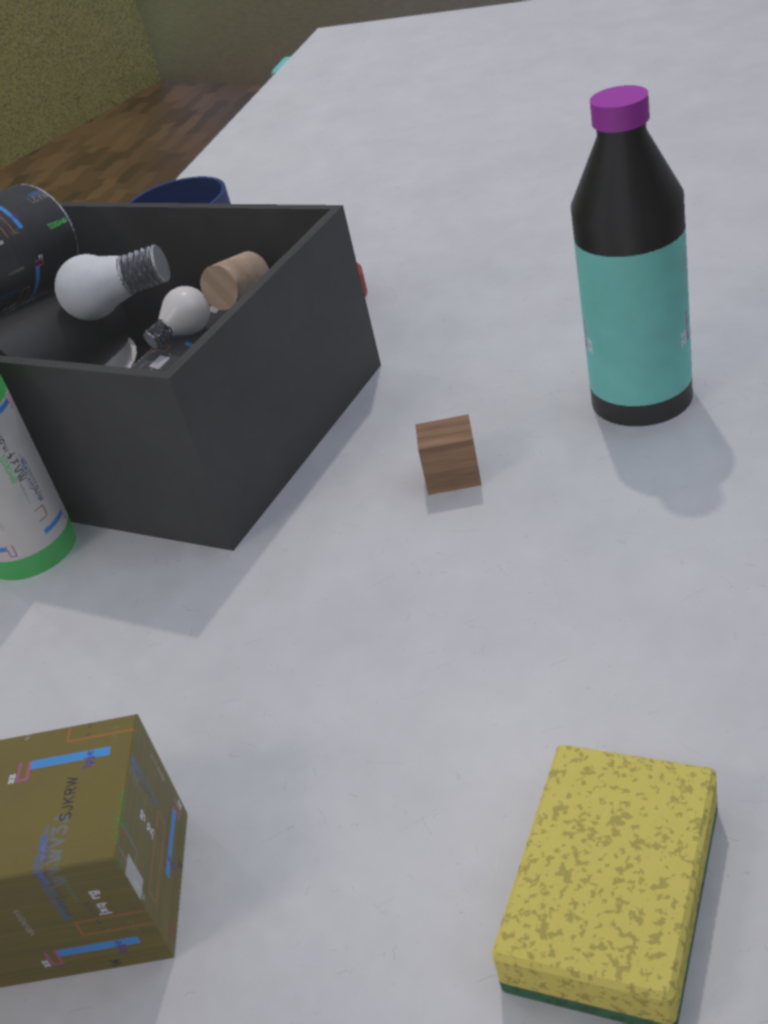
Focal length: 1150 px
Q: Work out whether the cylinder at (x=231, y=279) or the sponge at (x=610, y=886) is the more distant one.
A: The cylinder
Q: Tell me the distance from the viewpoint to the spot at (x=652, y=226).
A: Approx. 0.604 meters
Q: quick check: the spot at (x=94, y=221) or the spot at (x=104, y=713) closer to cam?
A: The spot at (x=104, y=713)
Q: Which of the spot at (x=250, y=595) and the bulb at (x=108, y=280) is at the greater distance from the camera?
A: The bulb at (x=108, y=280)
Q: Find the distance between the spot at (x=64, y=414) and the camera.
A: Approx. 0.656 meters
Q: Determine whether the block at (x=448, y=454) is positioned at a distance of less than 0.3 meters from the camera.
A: Nope
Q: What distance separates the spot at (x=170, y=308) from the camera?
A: Approx. 0.730 meters
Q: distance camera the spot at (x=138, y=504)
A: Approx. 0.681 meters
